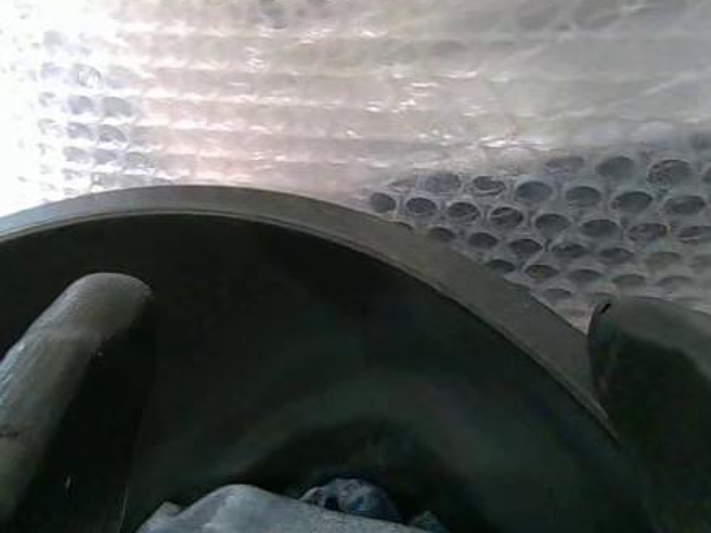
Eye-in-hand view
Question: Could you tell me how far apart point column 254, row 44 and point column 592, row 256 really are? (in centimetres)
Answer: 10.2 cm

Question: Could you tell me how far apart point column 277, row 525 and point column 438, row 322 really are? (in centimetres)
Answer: 17.0 cm

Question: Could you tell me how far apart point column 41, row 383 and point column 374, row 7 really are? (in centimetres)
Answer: 10.2 cm

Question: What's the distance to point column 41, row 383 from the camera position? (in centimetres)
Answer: 6.4 cm

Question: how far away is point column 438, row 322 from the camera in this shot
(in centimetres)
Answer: 13.8 cm

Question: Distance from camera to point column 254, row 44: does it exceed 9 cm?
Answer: yes

